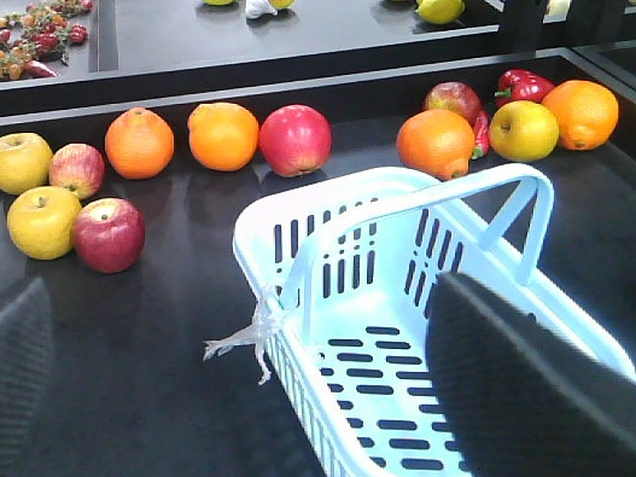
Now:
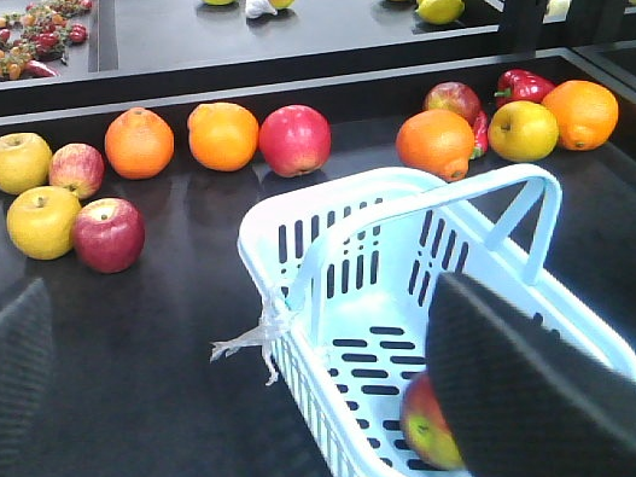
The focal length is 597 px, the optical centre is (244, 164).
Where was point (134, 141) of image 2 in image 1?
[134, 141]
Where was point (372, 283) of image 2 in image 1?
[368, 282]
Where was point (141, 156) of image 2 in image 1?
[142, 156]
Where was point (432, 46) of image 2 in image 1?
[432, 46]
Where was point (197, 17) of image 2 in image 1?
[197, 17]
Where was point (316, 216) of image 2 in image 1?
[312, 216]
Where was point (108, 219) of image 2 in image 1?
[108, 219]
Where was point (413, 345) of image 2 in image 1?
[409, 346]
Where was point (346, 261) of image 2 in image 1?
[342, 261]
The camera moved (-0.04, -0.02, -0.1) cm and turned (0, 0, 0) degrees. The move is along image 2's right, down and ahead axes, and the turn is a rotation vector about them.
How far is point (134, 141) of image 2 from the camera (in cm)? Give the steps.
In image 1: (134, 141)
Lens distortion: small
Corrected for the turn = (134, 141) rotated by (0, 0, 0) degrees = (134, 141)
Disparity in x = 134 - 134 = 0 px, too small to triangulate
Estimated depth ≈ 76.1 cm
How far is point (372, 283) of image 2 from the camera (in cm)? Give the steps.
In image 1: (368, 282)
Lens distortion: small
Corrected for the turn = (368, 282) rotated by (0, 0, 0) degrees = (368, 282)
Disparity in x = 368 - 372 = -4 px, too small to triangulate
Estimated depth ≈ 60.9 cm
